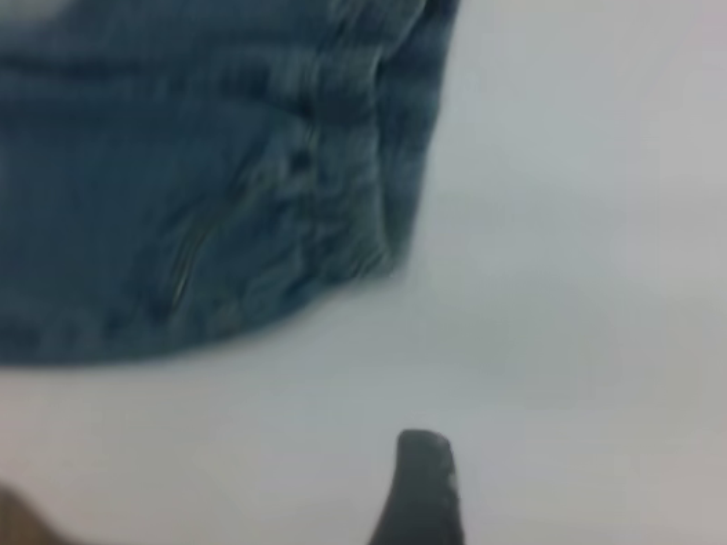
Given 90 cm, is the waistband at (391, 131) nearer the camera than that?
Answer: yep
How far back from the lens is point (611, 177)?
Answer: about 45.9 cm
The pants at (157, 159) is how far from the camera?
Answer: about 48.9 cm
